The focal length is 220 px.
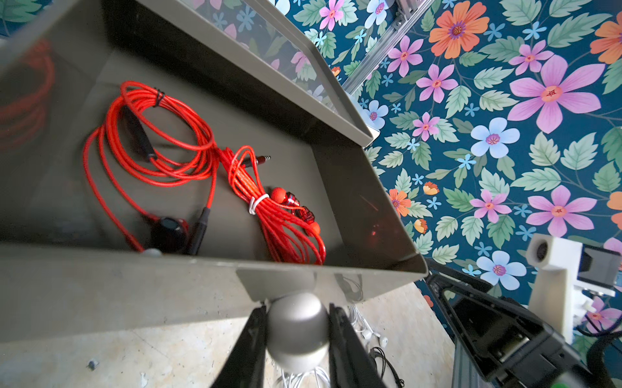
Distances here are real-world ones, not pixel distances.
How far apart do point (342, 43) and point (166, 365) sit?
685 mm

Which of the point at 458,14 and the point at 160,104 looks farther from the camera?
the point at 458,14

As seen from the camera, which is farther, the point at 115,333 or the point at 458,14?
the point at 458,14

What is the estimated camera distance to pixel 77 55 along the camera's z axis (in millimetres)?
92

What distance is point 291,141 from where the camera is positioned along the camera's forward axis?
0.748 ft

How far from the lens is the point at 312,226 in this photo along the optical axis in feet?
0.540

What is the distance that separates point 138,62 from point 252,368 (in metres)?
0.180

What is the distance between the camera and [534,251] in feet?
0.680

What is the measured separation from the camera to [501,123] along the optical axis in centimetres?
52.4

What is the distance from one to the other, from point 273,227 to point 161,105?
0.102 m

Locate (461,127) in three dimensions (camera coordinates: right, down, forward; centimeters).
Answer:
(42.5, -16.8, 57.0)

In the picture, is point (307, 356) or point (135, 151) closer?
point (307, 356)

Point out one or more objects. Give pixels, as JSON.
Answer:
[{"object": "pulled-out grey plastic drawer", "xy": [134, 295]}]

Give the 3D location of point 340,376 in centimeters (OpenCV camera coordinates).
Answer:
(1.1, 4.8, 6.1)

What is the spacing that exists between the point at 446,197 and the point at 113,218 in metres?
0.707

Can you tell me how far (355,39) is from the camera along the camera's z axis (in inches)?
23.22

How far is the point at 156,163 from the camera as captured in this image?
0.391 feet

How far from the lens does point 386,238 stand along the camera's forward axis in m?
0.167
